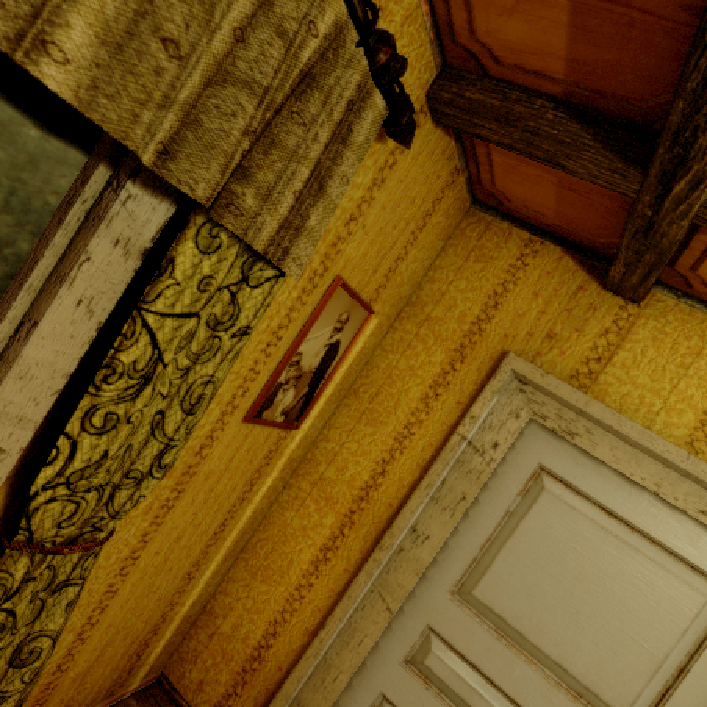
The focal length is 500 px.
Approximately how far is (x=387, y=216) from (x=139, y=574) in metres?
1.63

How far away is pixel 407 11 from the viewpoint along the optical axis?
4.58ft

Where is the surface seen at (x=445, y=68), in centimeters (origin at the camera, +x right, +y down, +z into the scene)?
(29, -93, 167)

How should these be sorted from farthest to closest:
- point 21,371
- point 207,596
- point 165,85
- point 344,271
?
point 207,596 > point 344,271 > point 21,371 > point 165,85

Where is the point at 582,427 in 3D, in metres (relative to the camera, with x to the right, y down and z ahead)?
(0.95, 0.31, 2.12)

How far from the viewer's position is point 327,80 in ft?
3.48

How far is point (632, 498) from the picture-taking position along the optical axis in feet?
6.72

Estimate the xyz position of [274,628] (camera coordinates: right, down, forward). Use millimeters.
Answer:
(-384, 1324, 2360)

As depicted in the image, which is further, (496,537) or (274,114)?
(496,537)

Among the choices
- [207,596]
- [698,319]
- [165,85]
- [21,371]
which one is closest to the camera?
[165,85]

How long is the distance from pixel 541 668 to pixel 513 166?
6.62 ft

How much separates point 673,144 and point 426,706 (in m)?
2.25

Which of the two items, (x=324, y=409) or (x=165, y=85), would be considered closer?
(x=165, y=85)

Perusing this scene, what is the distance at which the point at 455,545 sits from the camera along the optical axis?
2.22m

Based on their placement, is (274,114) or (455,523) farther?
(455,523)

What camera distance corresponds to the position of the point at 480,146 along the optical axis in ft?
6.57

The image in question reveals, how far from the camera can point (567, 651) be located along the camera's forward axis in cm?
200

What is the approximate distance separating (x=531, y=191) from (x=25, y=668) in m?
2.37

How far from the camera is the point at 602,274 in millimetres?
2223

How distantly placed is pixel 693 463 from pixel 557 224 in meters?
1.09

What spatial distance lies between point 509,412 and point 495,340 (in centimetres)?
33

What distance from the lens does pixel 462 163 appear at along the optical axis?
2169 mm

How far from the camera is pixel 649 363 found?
209 cm
